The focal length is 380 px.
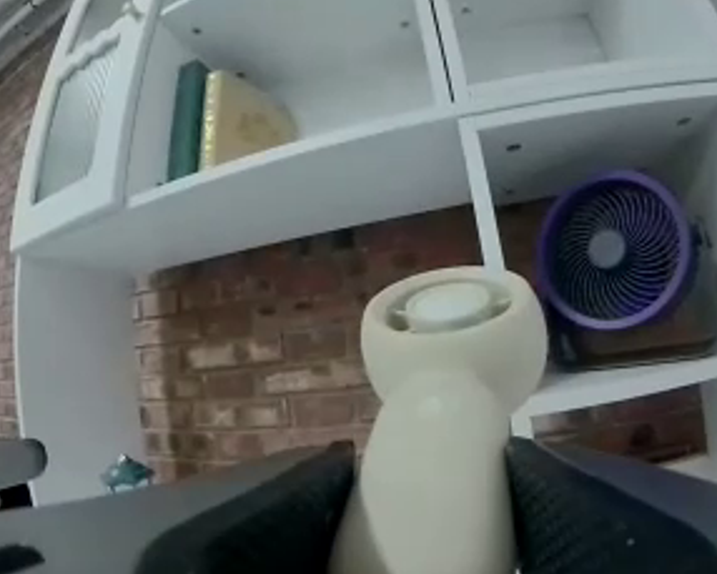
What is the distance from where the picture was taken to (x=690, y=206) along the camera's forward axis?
0.34m

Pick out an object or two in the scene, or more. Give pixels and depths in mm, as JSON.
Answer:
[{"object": "fan", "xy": [434, 462], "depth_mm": 88}]

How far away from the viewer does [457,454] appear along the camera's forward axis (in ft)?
0.29

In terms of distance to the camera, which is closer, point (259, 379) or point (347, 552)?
point (347, 552)

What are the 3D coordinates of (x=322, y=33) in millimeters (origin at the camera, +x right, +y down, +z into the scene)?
(-75, -425, 572)

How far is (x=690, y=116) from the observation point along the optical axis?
26.6 centimetres

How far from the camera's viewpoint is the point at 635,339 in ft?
0.98

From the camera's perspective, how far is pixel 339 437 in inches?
25.72

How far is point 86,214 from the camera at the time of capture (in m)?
0.45

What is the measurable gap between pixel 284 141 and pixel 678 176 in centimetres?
60.4

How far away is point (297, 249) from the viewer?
2.364 ft

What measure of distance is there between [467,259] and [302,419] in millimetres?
411

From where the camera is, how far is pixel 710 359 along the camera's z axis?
22.2cm

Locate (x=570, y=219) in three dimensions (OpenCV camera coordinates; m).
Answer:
(0.209, -0.067, 0.334)

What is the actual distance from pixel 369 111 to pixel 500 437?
24.88 inches

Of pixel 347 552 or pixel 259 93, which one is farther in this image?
pixel 259 93

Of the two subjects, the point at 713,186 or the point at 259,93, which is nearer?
the point at 713,186

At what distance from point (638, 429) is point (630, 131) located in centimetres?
47.0
